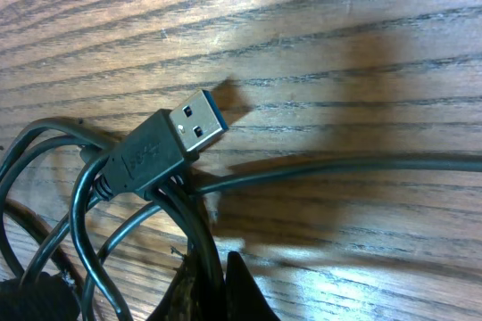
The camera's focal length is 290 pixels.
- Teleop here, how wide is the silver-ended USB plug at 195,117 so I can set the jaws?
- Probably around 13 mm.
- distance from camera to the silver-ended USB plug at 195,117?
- 77 mm, roughly.
